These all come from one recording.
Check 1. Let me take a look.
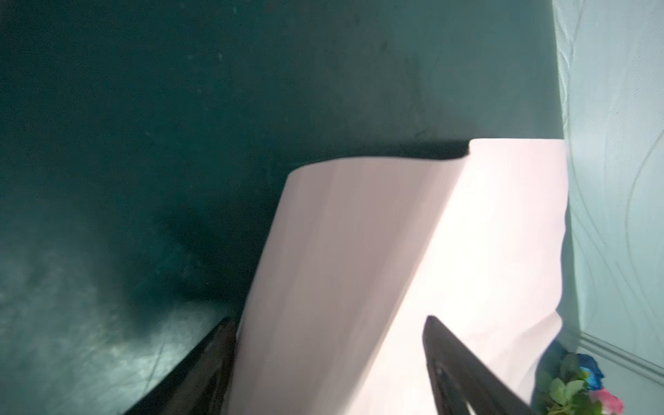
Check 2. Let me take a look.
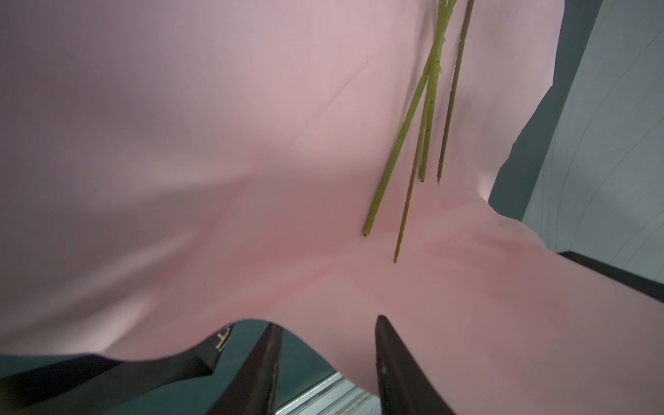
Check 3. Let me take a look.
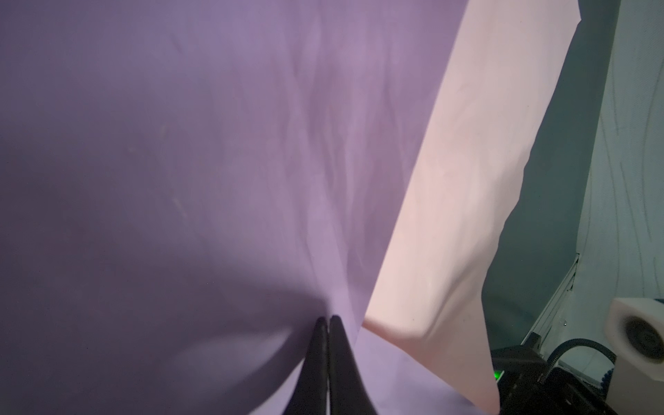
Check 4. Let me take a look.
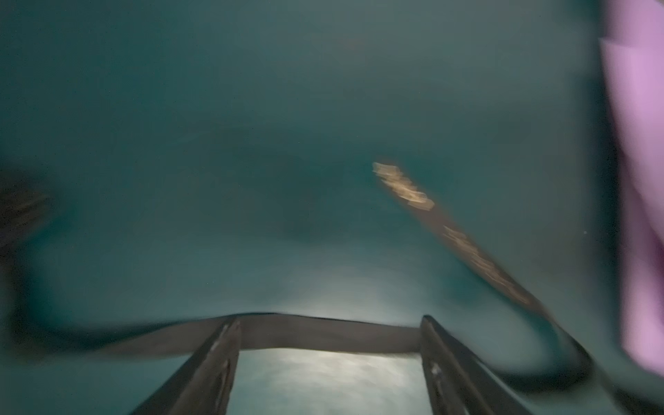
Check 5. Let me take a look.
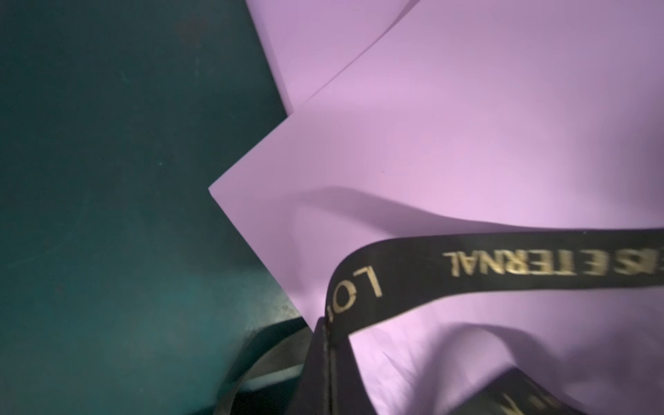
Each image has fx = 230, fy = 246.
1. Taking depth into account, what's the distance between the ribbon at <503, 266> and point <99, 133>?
Approximately 0.221 metres
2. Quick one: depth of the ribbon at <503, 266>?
Approximately 0.119 metres
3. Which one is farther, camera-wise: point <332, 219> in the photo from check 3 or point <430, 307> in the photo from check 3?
Point <430, 307> in the photo from check 3
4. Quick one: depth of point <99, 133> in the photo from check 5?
Approximately 0.123 metres
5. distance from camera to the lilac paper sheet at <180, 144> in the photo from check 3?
Approximately 0.056 metres
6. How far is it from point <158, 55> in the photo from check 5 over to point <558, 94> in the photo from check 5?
Approximately 0.197 metres
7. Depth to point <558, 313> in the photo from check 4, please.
Approximately 0.235 metres
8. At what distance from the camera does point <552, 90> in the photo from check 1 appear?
Approximately 0.266 metres
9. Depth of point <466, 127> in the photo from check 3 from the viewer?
Approximately 0.115 metres
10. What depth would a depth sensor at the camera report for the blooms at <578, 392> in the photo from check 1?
Approximately 0.496 metres
